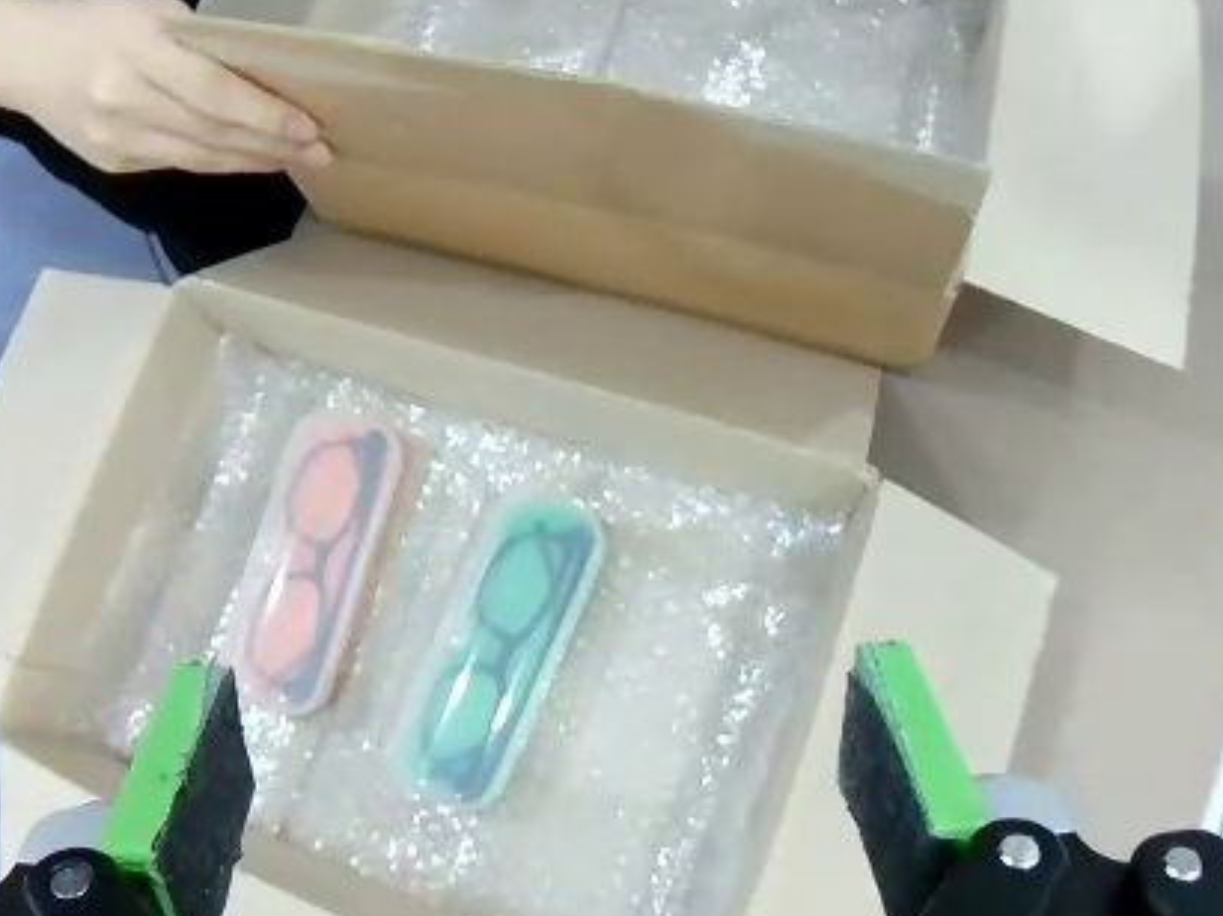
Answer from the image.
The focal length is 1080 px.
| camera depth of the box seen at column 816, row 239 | 43.1 cm |
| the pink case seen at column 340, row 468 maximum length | 15.4 cm |
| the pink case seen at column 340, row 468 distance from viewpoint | 52.8 cm |
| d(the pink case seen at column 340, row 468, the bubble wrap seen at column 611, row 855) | 22.8 cm |
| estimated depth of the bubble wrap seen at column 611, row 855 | 46.3 cm |
